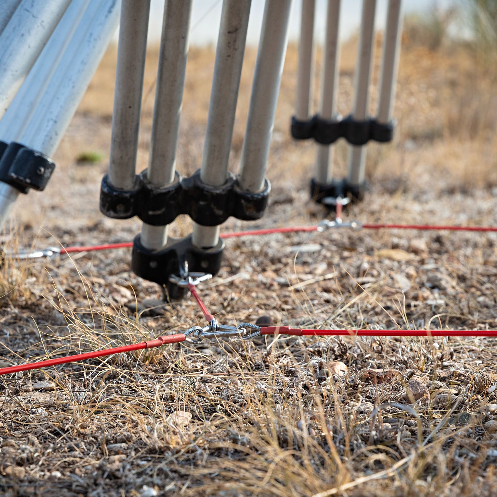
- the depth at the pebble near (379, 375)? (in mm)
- 734 mm
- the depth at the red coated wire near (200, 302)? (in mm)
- 774 mm
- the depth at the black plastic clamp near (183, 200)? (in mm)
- 780 mm
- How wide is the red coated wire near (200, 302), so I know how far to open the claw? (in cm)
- 0.4 cm
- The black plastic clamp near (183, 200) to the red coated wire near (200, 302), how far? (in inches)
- 4.0 in
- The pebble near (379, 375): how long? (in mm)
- 35 mm
